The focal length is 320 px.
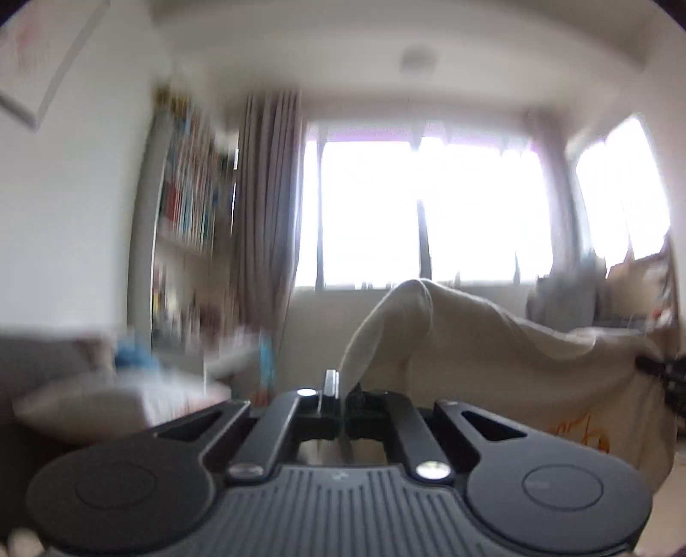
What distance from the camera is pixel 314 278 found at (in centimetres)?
234.8

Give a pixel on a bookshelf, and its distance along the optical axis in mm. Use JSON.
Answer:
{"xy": [189, 232], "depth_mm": 1590}

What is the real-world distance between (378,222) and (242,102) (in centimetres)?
154.7

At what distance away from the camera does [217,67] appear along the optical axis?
1797mm

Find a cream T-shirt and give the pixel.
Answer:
[485, 343]

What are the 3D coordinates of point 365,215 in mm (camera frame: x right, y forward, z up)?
(207, 2398, 662)

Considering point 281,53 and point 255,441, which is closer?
point 255,441

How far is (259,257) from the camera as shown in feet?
7.16

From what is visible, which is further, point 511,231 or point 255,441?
point 511,231

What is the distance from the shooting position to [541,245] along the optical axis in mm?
2326

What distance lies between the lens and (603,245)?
2042mm

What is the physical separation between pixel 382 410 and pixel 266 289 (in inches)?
84.42

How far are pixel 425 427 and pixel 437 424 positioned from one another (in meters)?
0.01

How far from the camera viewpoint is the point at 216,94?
2.04 metres

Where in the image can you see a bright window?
[429,214]

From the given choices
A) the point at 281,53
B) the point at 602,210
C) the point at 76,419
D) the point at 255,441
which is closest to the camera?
the point at 255,441

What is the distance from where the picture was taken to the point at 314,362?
2.26 metres

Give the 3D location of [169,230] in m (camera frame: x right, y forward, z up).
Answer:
(-0.829, 1.383, 0.350)

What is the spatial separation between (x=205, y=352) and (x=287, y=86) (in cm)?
219.5

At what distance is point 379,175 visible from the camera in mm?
2420
